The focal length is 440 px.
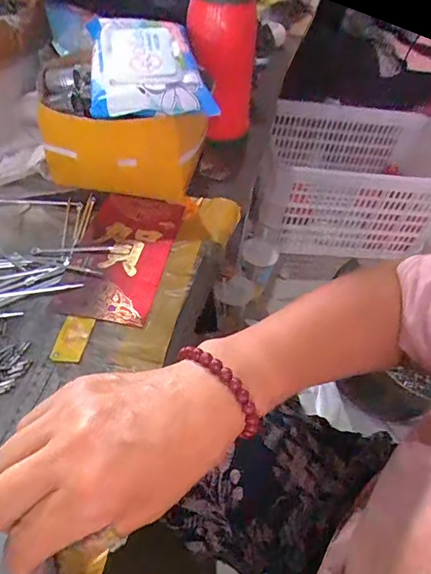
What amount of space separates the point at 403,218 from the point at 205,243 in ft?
3.689

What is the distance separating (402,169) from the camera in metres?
2.063

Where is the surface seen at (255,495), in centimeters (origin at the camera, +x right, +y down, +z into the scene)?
(3.7, 19.4, 40.8)

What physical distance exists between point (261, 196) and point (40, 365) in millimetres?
946

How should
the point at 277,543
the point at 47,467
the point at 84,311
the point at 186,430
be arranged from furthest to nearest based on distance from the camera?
the point at 277,543 > the point at 84,311 > the point at 186,430 > the point at 47,467

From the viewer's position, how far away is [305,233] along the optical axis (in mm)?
1369

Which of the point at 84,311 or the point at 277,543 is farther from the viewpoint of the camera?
the point at 277,543

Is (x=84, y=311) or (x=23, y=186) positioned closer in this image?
(x=84, y=311)

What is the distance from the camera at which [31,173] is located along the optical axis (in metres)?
0.469

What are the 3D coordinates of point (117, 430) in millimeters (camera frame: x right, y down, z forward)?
(-49, 71, 218)

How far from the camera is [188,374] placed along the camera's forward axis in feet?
0.846

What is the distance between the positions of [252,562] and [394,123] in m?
1.726

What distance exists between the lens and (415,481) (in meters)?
0.300

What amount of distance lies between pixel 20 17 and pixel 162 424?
43.4cm

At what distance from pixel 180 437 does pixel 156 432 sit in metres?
0.013

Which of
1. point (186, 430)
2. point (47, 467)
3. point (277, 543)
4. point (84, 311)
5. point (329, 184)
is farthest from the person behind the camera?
point (329, 184)

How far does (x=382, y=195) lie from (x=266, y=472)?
3.550 feet

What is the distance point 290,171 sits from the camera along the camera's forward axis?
1146 millimetres

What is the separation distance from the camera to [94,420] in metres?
0.221

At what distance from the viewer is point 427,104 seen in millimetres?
1762

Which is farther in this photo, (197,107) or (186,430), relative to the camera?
(197,107)

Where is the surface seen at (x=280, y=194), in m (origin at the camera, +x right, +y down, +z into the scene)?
(0.179, -0.253, 1.206)

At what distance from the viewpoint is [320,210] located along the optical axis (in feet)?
4.311
